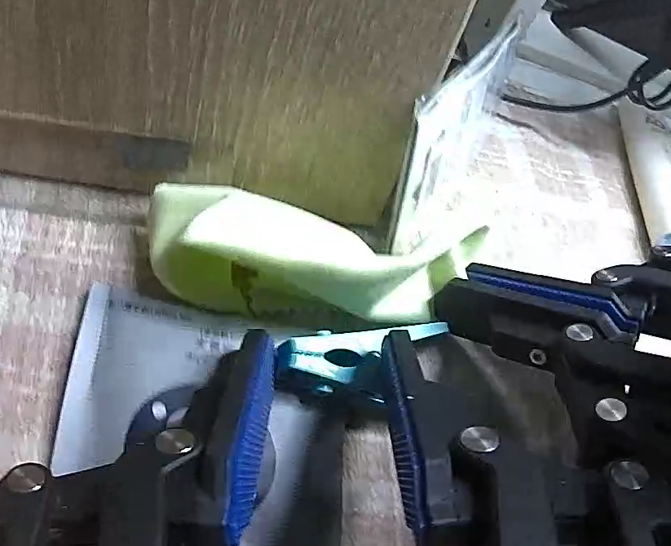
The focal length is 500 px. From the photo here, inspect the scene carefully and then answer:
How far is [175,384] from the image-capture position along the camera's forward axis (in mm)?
138

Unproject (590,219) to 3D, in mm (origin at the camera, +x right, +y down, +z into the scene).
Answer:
(132, -25, 234)

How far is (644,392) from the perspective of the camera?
9.5 centimetres

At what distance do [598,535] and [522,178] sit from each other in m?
0.19

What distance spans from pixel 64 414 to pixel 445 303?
4.58 inches

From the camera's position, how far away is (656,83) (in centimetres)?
31.0

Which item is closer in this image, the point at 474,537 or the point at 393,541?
the point at 474,537

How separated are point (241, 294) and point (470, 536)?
0.311 ft

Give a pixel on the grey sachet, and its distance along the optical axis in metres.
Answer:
(141,354), 0.140 metres

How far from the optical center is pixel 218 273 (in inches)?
5.44

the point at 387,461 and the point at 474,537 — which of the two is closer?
the point at 474,537

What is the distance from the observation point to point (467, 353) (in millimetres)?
171

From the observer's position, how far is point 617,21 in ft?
0.90

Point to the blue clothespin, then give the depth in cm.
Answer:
[337, 366], 13.6 cm

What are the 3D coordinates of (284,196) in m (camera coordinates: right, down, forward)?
(-0.018, -0.026, 0.172)

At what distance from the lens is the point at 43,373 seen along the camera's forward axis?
0.13 m

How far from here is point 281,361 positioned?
0.13 m

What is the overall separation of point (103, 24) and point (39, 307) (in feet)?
0.29
